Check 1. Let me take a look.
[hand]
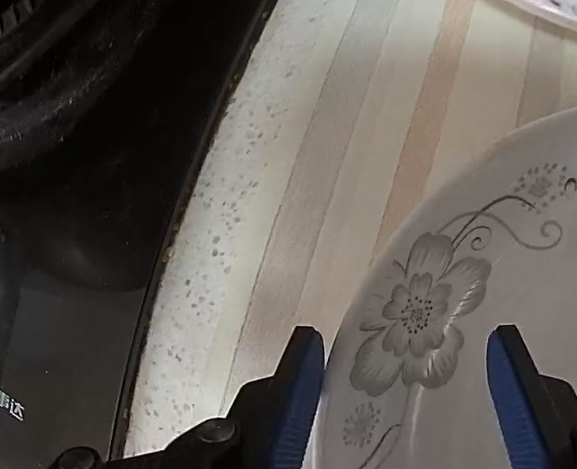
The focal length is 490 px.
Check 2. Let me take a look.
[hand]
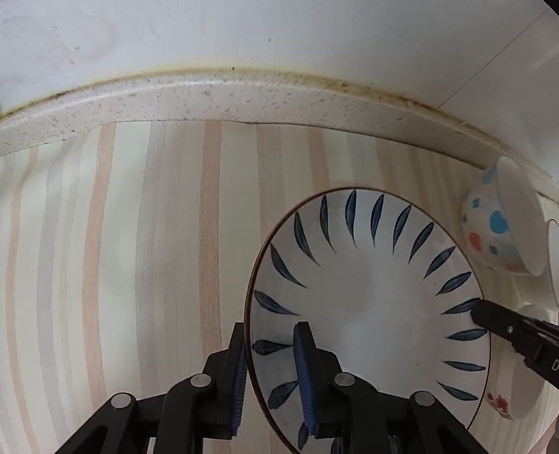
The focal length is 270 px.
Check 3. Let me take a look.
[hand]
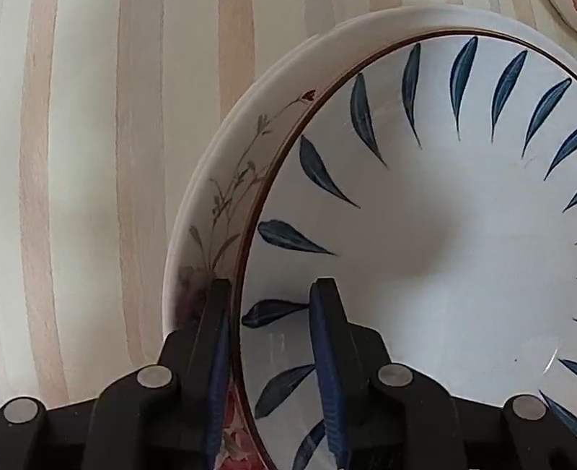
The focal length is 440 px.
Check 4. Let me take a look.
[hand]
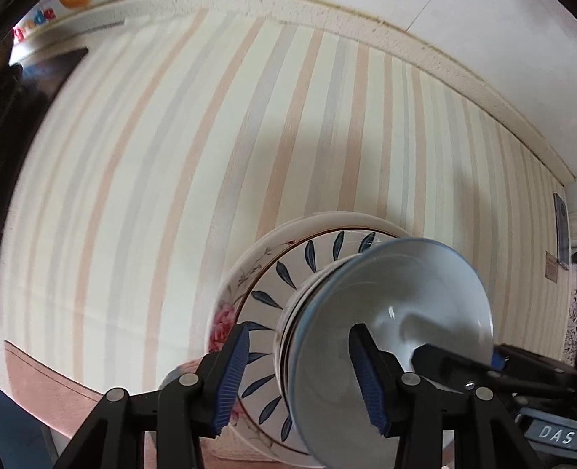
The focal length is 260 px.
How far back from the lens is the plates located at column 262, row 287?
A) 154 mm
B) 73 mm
A)

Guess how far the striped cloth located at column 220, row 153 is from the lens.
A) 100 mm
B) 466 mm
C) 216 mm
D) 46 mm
C)

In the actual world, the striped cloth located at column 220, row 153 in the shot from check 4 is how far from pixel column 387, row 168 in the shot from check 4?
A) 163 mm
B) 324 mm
A)

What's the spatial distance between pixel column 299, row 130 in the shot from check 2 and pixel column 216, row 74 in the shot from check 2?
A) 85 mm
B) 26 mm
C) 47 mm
A)

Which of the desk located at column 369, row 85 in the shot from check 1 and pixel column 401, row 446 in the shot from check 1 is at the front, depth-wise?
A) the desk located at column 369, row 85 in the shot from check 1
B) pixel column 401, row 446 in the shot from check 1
B)

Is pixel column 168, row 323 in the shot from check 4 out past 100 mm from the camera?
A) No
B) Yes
B)

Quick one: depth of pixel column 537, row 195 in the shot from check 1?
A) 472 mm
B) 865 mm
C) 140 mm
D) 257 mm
C)

